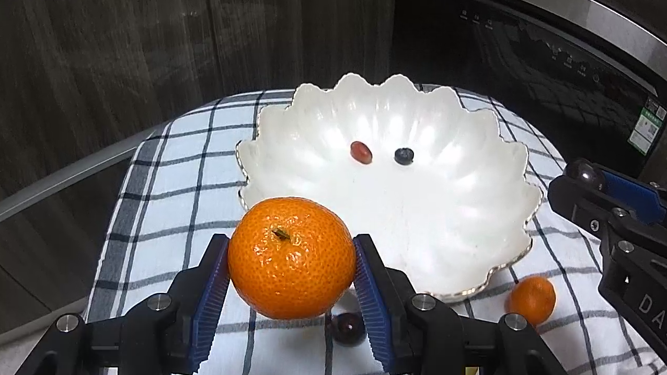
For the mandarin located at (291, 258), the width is 4cm.
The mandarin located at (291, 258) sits 9cm from the camera.
